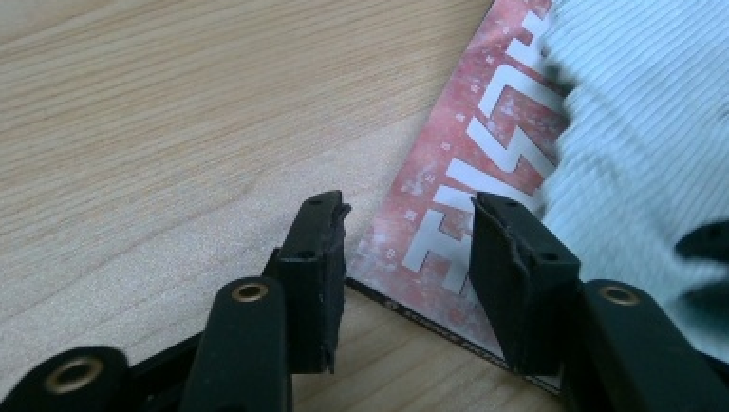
Say the depth of the cloth located at (x=650, y=137). Use centimeters. A rough figure will do. Just the number. Answer: 14
Distance of the surface at (x=217, y=223) from the lens in centimeters? A rough figure will do. Just the number. Answer: 11
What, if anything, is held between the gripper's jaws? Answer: Nothing; the jaws are open.
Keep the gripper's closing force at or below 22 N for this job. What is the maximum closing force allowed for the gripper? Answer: The maximum closing force is 22 N.
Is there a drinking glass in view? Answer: No, there isn't.
depth from camera for the surface at (x=429, y=2)
Use centimeters. A rough figure will do. Just the number. Answer: 17
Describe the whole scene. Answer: A black two-jawed gripper is open above a light wood-grain surface. A thin, flat red item with large white lettering lies on the surface, partly covered by a pale blue ribbed cloth on the right. A dark object is partly visible at the right edge, over the cloth.
